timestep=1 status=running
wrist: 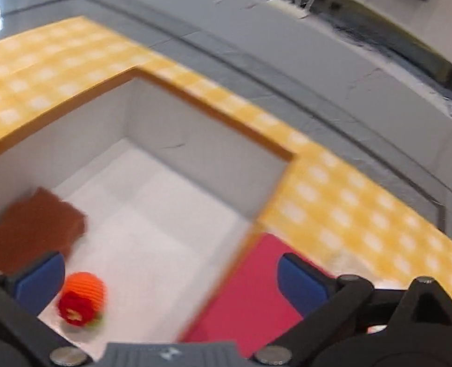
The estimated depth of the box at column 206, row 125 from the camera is 0.38 m.
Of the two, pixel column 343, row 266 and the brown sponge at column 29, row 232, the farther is pixel column 343, row 266.
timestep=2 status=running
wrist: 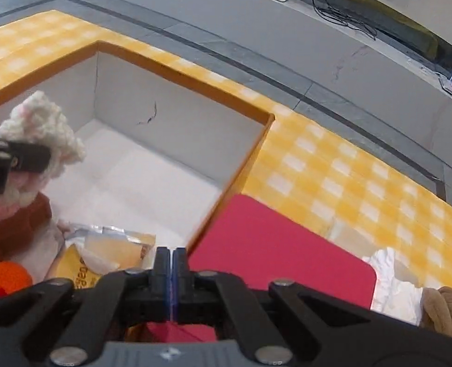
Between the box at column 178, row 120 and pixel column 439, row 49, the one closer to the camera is the box at column 178, row 120.
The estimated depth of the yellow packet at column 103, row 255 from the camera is 0.25 m.
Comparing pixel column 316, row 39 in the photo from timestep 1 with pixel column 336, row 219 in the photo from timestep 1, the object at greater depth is pixel column 316, row 39 in the photo from timestep 1.
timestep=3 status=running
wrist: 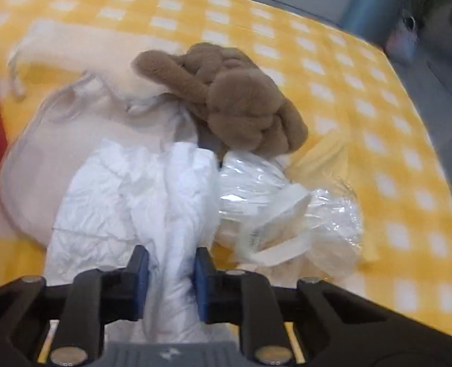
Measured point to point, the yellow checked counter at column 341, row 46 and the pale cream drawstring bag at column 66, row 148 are 0.42 m apart.
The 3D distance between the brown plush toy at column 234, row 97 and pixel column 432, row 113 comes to 1.51 m.
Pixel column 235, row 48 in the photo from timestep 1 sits 1.71 m from the camera.
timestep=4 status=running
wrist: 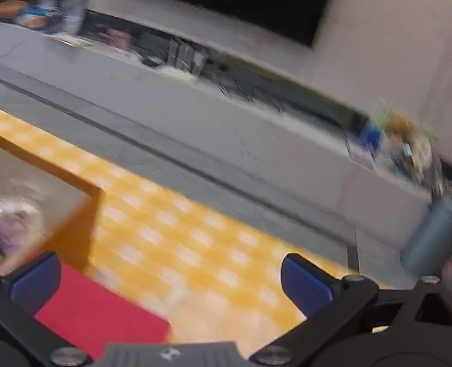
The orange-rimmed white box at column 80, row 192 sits 0.34 m from the camera.
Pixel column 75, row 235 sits 0.31 m from the camera.
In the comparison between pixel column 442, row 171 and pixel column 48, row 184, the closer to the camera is pixel column 48, row 184.
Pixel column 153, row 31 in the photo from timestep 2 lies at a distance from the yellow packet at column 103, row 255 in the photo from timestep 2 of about 1.53 m.
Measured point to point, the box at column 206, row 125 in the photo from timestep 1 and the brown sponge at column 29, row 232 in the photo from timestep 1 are 0.22 m apart.
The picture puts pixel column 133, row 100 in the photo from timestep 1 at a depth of 0.40 m.
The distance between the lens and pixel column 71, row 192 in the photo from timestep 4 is 0.33 m.
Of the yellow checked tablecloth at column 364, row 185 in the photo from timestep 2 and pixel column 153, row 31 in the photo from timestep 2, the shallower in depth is the yellow checked tablecloth at column 364, row 185 in the photo from timestep 2.
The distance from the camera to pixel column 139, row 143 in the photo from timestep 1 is 0.43 m.
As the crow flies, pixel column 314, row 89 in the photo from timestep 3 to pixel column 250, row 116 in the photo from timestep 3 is 0.19 m.
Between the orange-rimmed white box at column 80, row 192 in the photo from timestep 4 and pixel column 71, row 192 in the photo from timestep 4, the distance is 0.01 m.
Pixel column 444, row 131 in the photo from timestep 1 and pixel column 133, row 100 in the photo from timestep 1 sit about 1.54 m from each other.
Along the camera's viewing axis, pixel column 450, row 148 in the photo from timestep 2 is 1.44 m out.
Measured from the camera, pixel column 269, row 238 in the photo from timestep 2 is 0.22 m away.
